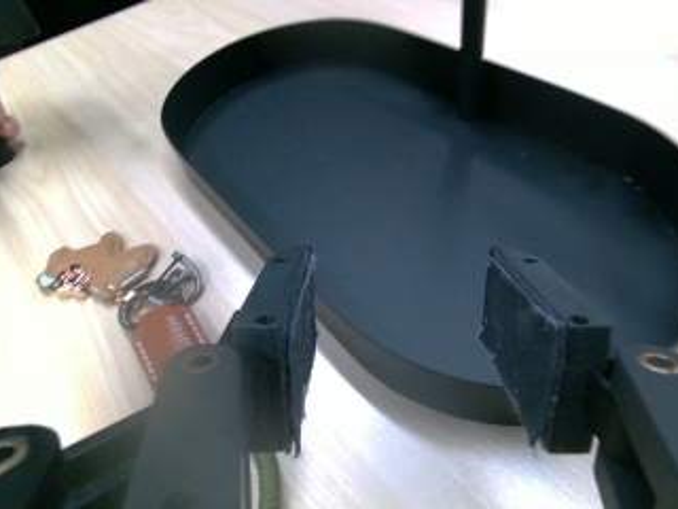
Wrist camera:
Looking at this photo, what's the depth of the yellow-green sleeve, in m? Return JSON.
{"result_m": null}
Check: pixel 195,115 nearer than 0.13 m to camera? Return JSON.
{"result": false}
From the camera, how far is pixel 477,425, in m? Return JSON.
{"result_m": 0.153}
Point to a brown leather tag. Return JSON.
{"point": [166, 338]}
